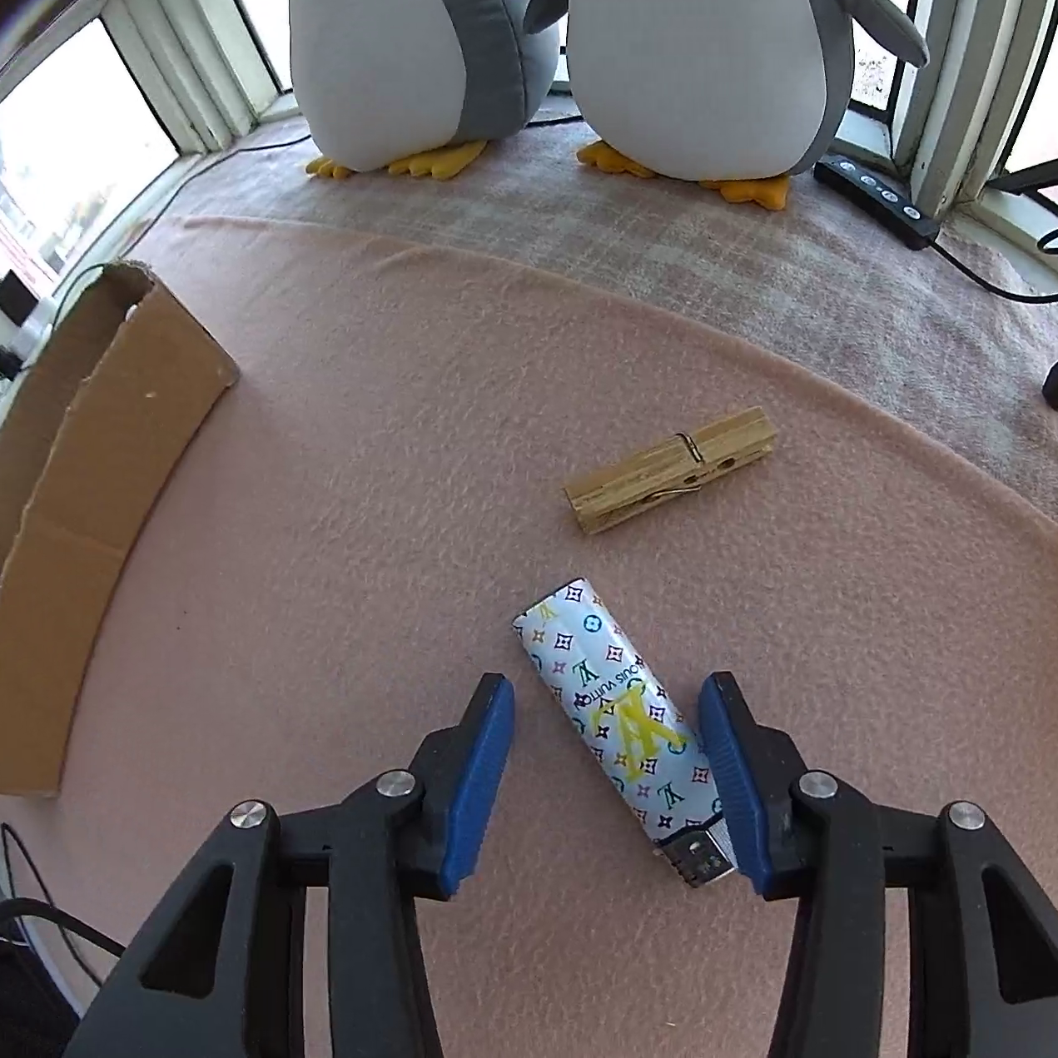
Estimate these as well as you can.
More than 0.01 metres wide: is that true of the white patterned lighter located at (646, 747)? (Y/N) Y
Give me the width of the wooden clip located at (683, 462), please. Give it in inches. 0.6 inches
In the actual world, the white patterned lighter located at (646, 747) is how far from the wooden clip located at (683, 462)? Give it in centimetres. 7.2 centimetres
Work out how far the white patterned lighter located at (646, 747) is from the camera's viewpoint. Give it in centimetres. 11.3 centimetres
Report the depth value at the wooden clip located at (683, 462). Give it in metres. 0.132 metres
